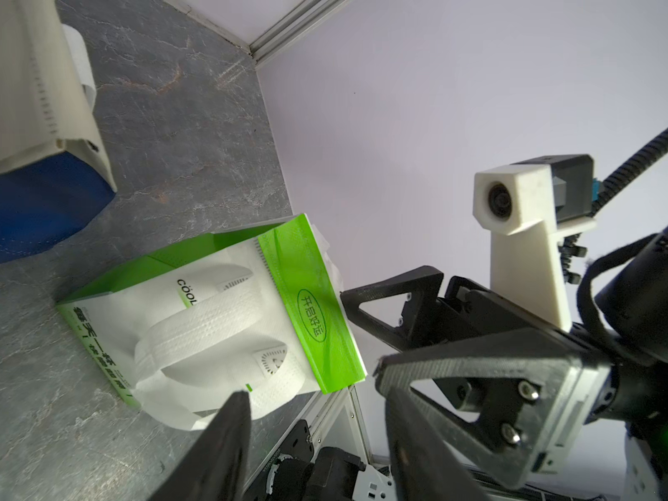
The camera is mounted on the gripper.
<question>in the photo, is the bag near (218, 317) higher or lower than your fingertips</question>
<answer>higher</answer>
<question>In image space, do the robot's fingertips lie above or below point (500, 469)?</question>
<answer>above</answer>
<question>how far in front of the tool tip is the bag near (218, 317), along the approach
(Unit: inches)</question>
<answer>3.0 inches</answer>
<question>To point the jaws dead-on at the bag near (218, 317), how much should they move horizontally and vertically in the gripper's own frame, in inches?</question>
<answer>left by 2.3 inches / down by 1.1 inches</answer>
